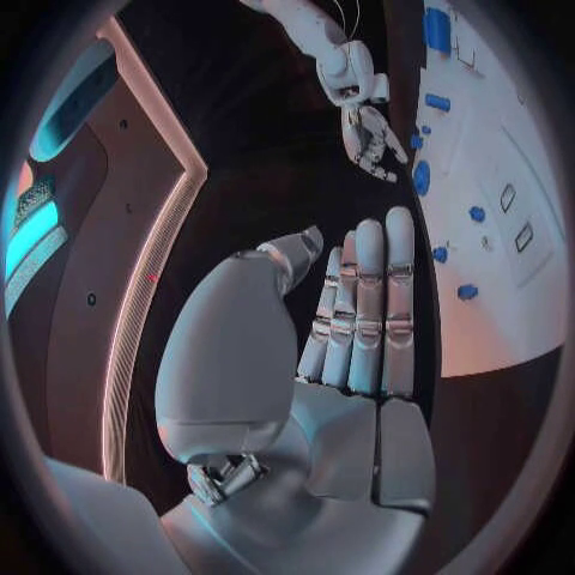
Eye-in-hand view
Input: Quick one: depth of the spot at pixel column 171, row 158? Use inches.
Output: That's 39.1in.
